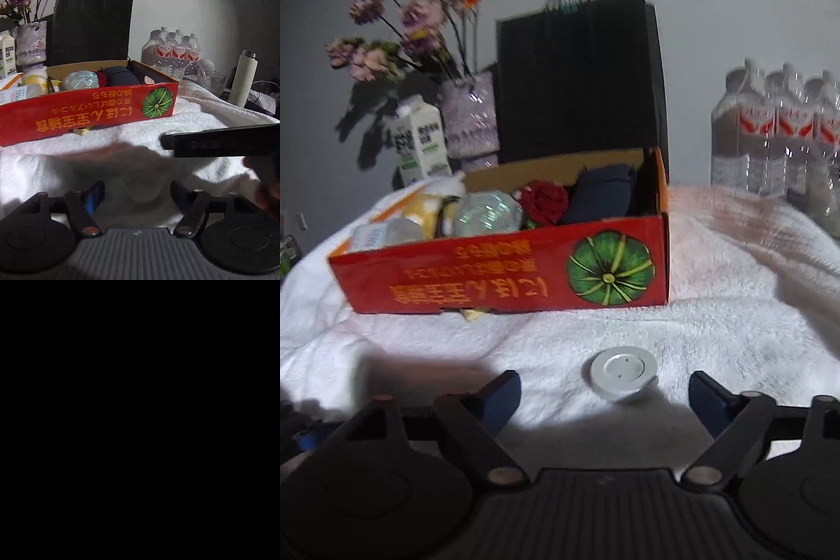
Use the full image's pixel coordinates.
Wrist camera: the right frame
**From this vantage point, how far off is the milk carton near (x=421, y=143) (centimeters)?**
47.7 cm.

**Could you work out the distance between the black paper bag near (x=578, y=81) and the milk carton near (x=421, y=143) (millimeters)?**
291 mm.

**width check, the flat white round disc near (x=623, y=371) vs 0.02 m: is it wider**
Yes.

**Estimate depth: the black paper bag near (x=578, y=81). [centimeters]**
40.6 cm.

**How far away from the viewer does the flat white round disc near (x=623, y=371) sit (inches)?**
7.4 in.

